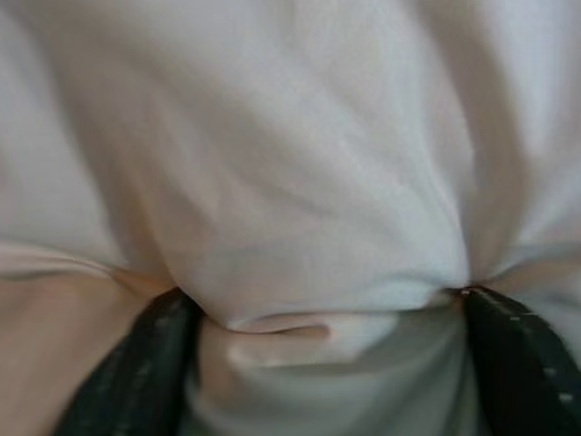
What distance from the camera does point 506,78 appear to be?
7.8 cm

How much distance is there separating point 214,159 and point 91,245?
0.128ft

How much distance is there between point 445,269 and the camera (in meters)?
0.095

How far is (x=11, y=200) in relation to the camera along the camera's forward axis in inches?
3.83

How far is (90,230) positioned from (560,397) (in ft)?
0.301

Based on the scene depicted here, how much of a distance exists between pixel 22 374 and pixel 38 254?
2.6cm

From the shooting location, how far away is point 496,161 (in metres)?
0.087

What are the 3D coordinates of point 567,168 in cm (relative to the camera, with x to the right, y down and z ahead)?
(5.0, -0.9, 8.5)

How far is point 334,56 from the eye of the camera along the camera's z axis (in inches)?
3.00

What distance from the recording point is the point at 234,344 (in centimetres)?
8.8

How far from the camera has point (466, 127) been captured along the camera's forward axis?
0.276 feet

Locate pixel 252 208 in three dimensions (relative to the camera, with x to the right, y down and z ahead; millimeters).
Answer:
(-7, -2, 83)

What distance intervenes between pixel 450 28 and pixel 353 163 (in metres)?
0.026

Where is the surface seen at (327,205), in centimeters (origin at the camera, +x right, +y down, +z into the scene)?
(0.6, -0.2, 8.2)

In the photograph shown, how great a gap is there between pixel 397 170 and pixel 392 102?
12 mm

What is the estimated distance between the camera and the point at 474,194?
9.2cm

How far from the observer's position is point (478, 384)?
9.1 cm
